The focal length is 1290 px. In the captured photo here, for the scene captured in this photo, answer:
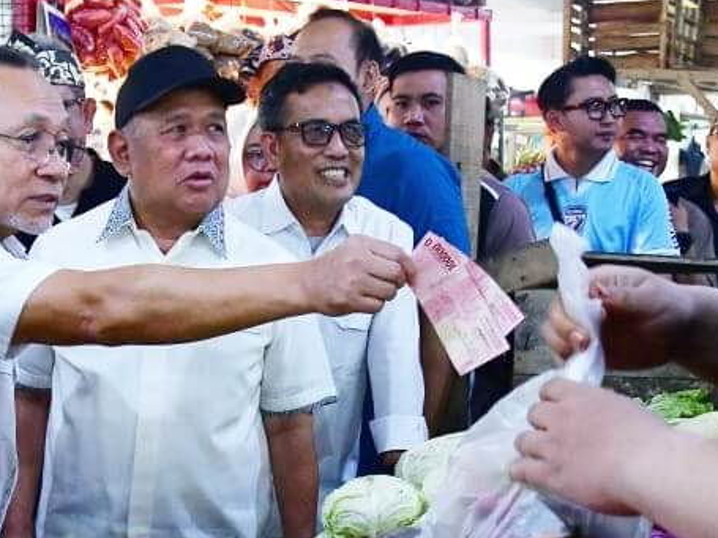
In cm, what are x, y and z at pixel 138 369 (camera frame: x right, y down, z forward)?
(-53, 24, 305)

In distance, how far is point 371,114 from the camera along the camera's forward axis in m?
4.80

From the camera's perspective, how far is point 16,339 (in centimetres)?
238

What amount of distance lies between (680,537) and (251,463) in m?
1.85

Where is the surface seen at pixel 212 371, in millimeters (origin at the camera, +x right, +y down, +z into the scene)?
(-352, 243, 3066)

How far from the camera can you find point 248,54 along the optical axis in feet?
20.5

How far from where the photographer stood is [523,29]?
2678 centimetres

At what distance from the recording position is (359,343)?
3762 millimetres

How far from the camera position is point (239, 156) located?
5.77 meters

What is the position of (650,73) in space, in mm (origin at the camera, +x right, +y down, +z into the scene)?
(2390, -1618, 10774)

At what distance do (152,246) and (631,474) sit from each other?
198 centimetres

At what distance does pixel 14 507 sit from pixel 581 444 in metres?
1.98

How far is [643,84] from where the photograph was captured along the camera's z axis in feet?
37.1

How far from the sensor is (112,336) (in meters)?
2.30

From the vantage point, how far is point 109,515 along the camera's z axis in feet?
10.2

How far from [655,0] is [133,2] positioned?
20.9 feet
